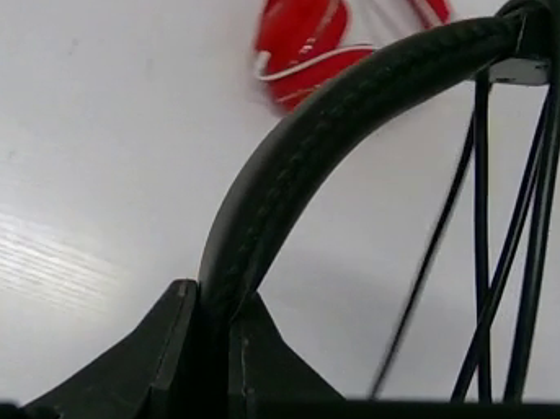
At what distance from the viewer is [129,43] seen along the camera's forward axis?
1.769 ft

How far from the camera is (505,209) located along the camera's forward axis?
24.22 inches

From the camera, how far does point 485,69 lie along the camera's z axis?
0.140 meters

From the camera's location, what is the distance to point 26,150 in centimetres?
50.0

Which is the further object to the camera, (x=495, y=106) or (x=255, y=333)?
(x=495, y=106)

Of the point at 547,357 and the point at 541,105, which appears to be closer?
the point at 547,357

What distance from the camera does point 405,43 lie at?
0.431 feet

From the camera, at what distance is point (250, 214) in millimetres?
118

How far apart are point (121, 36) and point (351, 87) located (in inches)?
17.93

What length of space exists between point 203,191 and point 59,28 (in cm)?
18.0

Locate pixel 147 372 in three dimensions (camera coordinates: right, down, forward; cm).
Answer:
(-1.9, 2.3, 8.9)

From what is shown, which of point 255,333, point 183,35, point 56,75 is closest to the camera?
point 255,333

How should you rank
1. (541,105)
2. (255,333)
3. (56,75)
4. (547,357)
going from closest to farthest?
1. (255,333)
2. (56,75)
3. (547,357)
4. (541,105)

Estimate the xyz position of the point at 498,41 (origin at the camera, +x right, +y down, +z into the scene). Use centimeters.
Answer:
(4.4, -3.4, 13.4)

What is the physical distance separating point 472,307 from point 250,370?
53.3cm

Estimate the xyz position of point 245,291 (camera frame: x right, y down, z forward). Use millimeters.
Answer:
(-6, 15, 119)

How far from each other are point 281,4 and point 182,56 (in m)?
0.097

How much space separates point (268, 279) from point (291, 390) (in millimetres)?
457

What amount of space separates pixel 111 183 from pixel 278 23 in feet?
0.605

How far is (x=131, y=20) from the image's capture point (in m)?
0.543

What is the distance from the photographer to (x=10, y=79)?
50.6cm

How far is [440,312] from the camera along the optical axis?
0.579m

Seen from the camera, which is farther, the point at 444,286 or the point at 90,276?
the point at 444,286
